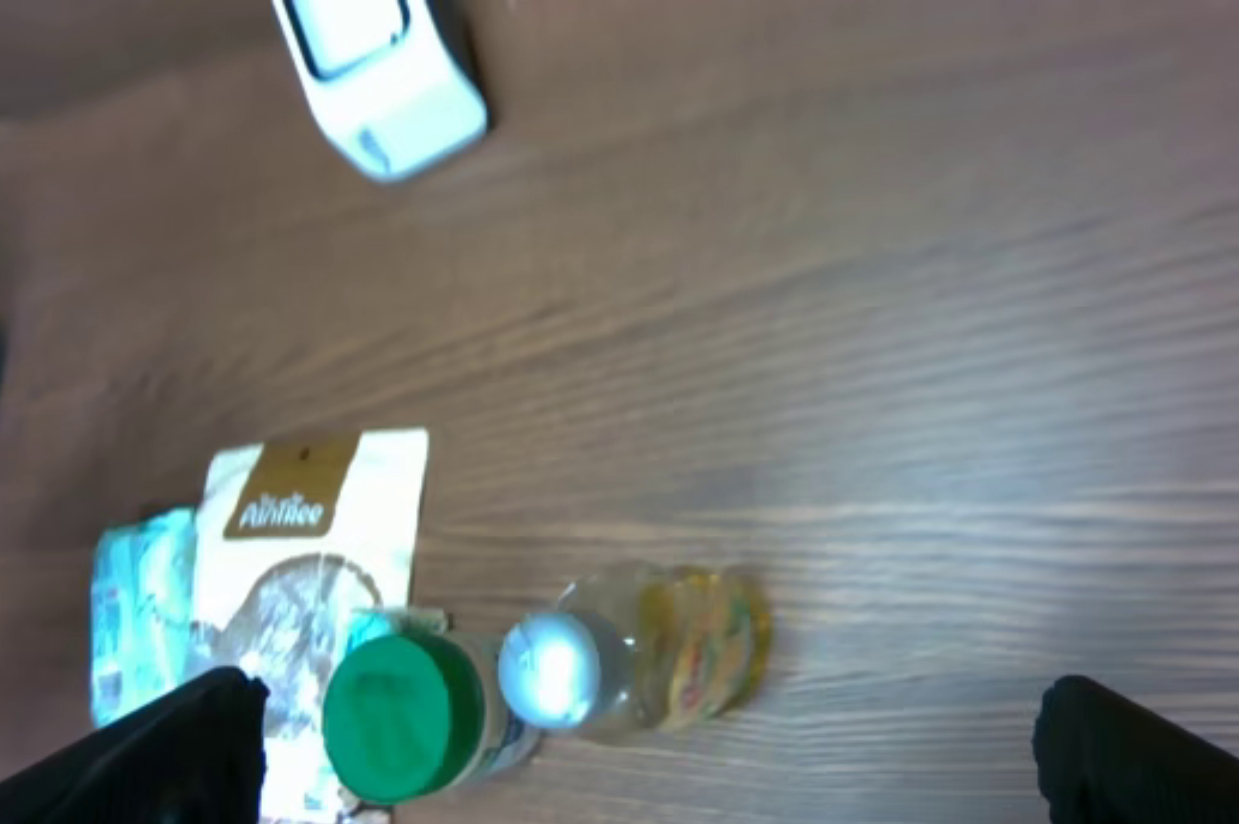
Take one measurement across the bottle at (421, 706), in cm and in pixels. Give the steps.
True size ≈ 6.4 cm
Edges: (400, 635), (445, 786)
Size in pixels = √((445 − 400)² + (786 − 635)²) = 158 px
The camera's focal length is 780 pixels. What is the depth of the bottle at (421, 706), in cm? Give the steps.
Distance from the camera = focal length × true size / size in pixels = 780 × 6.4 / 158 = 31.6 cm
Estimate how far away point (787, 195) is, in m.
0.39
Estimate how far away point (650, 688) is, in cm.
23.8
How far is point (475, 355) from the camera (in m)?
0.44
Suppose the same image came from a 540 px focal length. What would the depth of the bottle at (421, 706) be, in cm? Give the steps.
Distance from the camera = focal length × true size / size in pixels = 540 × 6.4 / 158 = 21.9 cm
